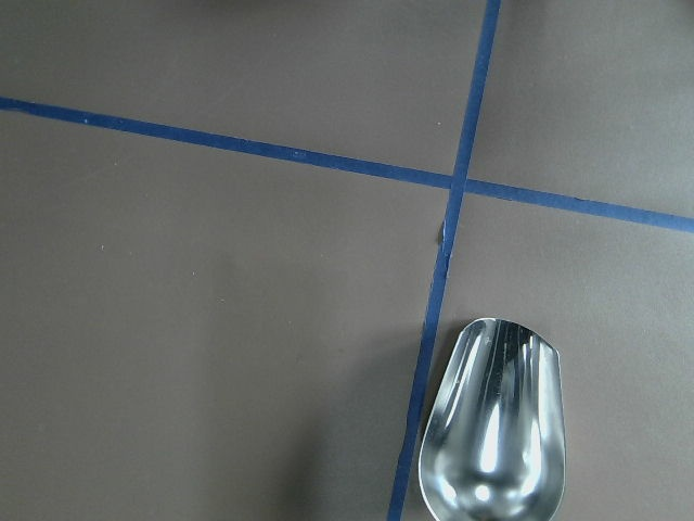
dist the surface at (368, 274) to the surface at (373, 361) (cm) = 6.6
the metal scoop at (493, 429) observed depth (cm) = 34.9
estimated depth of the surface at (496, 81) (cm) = 36.8
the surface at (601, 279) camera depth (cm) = 36.6
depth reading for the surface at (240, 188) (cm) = 37.9
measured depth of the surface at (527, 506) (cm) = 33.9
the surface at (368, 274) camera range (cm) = 37.4
